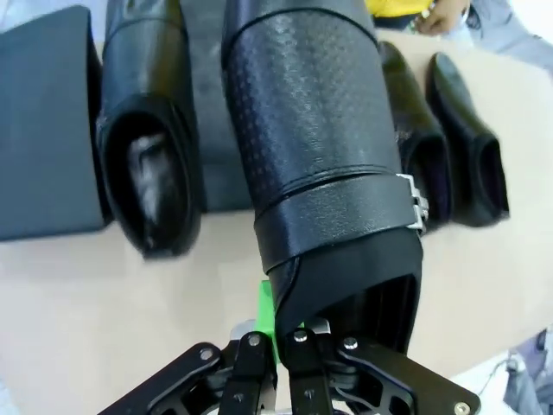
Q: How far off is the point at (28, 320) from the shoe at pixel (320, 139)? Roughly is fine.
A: ~19 inches
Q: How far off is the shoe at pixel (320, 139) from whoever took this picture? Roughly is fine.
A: ~4 inches
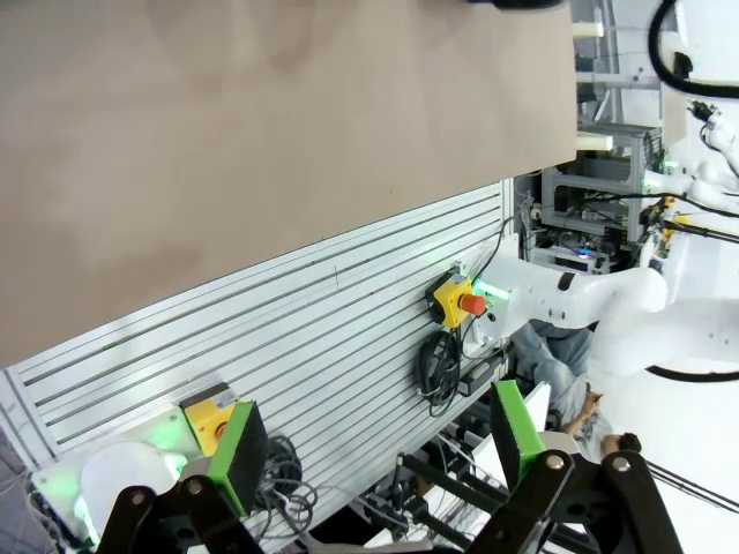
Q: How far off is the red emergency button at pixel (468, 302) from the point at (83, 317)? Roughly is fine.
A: ~25 inches
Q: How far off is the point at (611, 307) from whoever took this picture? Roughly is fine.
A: ~28 inches
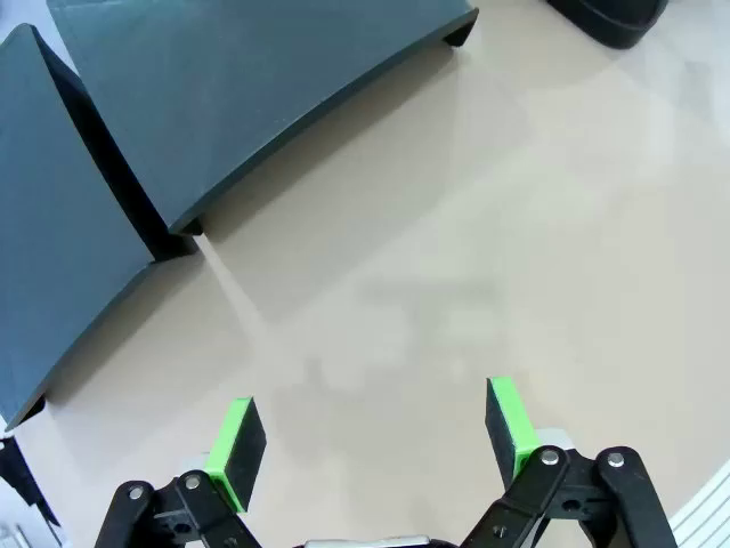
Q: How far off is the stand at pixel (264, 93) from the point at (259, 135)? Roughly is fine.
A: ~1 inch
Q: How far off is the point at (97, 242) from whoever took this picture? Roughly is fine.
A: ~8 inches
